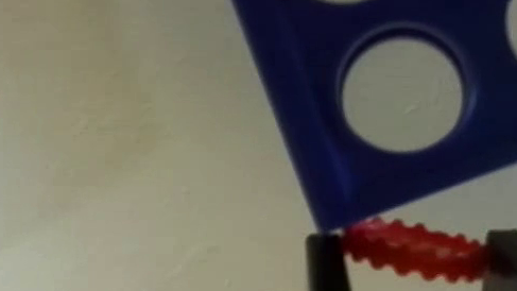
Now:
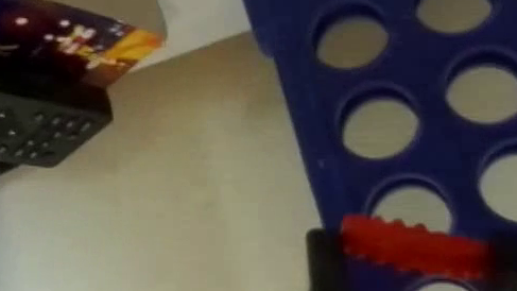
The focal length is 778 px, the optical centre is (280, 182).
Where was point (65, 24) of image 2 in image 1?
out of view
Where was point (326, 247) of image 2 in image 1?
on the gripper
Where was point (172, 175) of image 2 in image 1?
out of view
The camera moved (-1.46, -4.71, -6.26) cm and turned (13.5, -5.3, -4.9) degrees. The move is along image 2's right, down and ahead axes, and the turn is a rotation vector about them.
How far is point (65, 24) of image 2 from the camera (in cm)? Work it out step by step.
Match in image 1: out of view, so can't triangulate
Estimated depth ≈ 32.9 cm
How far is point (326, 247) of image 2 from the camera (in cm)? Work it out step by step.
Match in image 1: it moves with the camera, so can't triangulate
Estimated depth ≈ 15.6 cm
